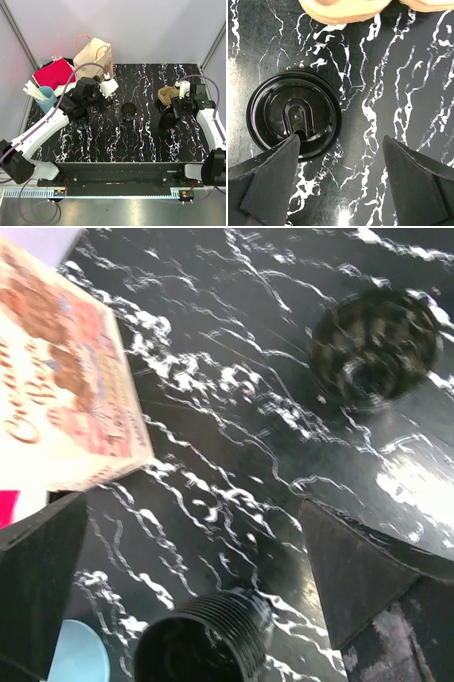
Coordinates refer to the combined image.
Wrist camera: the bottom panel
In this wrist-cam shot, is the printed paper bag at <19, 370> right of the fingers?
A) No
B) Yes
A)
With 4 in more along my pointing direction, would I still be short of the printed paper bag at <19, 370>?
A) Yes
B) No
A)
